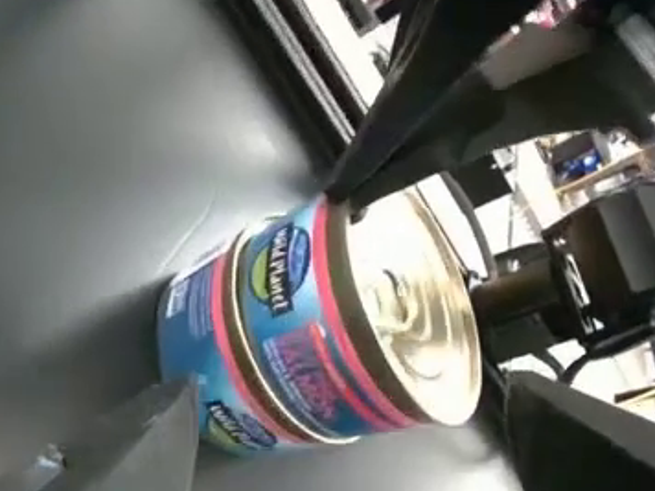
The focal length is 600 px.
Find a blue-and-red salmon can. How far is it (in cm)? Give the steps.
Pixel: (354, 302)
Endpoints: (343, 205), (373, 431)
Span in the image = sqrt((373 - 343)**2 + (431 - 205)**2) = 228 px
Actual span ~ 6.8 cm
Distance = focal length * actual span / span in the image = 600 * 6.8 / 228 = 17.9 cm
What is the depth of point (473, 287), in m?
0.43
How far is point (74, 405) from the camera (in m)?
0.18
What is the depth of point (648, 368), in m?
3.78
